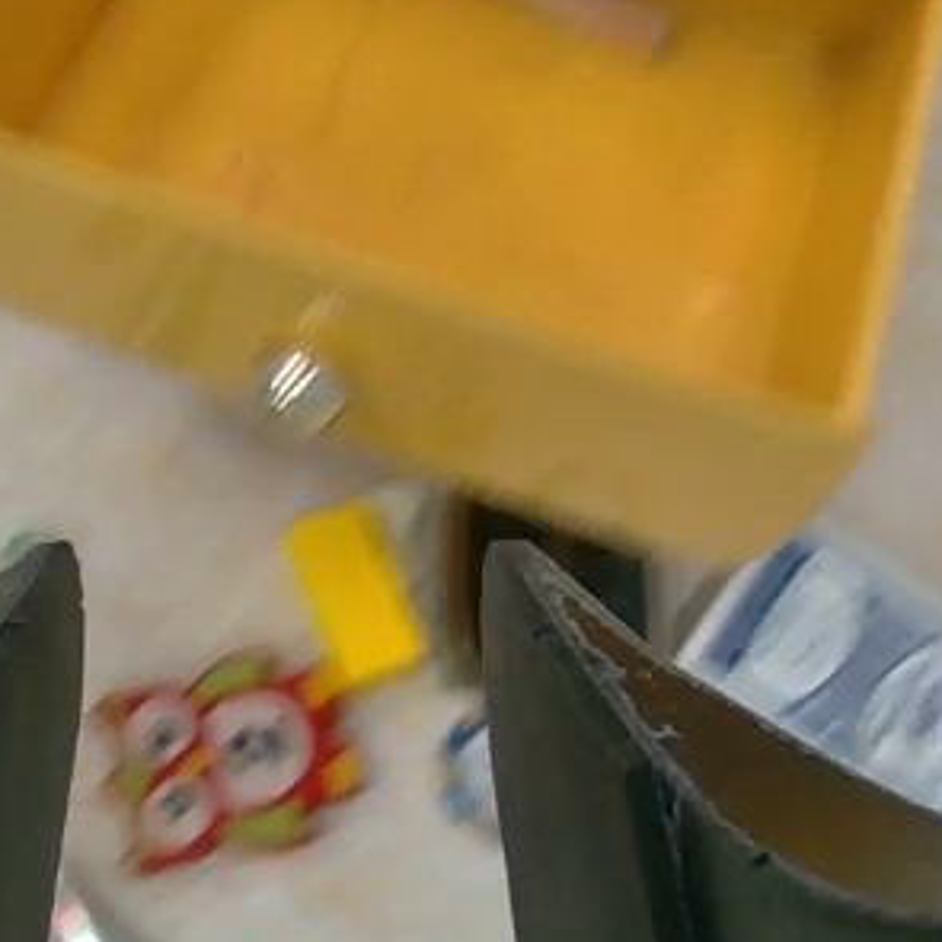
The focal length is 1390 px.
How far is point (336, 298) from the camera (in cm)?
28.7
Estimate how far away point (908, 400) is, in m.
0.457
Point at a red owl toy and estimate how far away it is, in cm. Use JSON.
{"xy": [231, 752], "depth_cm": 38.3}
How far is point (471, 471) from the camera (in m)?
0.330
